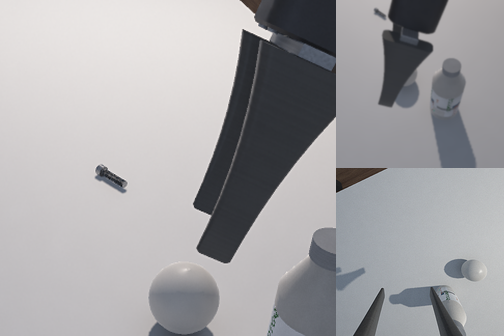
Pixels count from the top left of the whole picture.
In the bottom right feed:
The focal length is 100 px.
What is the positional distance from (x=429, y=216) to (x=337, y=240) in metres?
0.352

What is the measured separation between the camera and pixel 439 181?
295mm

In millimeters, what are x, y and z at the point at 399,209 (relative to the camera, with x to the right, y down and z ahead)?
(-66, -138, 312)

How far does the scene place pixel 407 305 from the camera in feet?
1.085

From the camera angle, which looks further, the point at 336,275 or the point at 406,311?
the point at 336,275

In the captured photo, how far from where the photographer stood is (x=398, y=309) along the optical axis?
335 mm

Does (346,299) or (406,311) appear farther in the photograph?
(346,299)

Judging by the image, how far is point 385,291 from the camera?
0.337m

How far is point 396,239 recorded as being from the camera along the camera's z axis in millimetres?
320

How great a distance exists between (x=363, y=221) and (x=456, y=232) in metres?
0.310

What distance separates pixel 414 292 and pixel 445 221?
244mm

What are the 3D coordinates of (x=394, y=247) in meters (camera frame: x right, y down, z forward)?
(-0.084, -0.017, 0.322)

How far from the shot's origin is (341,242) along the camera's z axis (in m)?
0.344

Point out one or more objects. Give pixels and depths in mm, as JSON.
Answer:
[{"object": "ball", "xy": [474, 270], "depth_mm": 249}, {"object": "bottle", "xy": [453, 306], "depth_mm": 210}]

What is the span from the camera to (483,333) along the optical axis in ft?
1.018

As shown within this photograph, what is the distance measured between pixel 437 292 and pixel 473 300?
109mm

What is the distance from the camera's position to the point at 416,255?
316 mm
